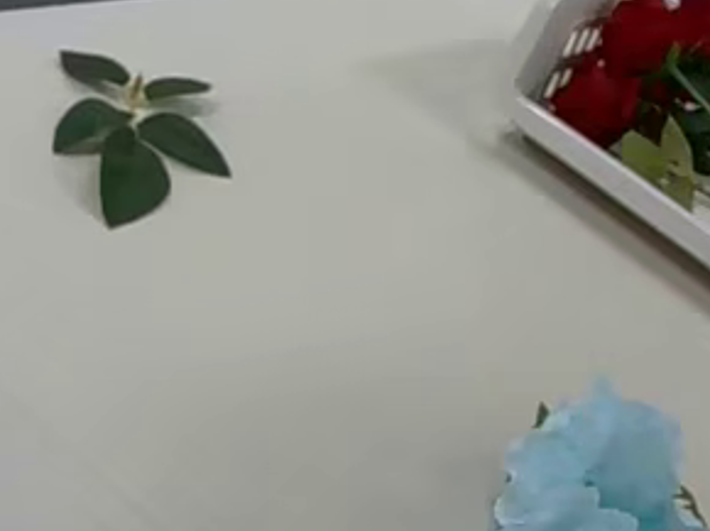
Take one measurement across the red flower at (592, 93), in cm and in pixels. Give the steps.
Real size ≈ 6.1 cm
Endpoints: (573, 77), (629, 123)
Apparent size = √((629 - 573)² + (123 - 77)²) = 72 px
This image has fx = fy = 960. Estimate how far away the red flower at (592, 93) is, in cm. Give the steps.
Depth = focal length × real size / apparent size = 960 × 6.1 / 72 = 81.3 cm
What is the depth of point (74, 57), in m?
0.57
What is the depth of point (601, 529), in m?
0.36
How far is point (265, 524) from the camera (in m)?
0.38
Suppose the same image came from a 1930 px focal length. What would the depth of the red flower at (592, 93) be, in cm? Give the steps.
Depth = focal length × real size / apparent size = 1930 × 6.1 / 72 = 163.5 cm
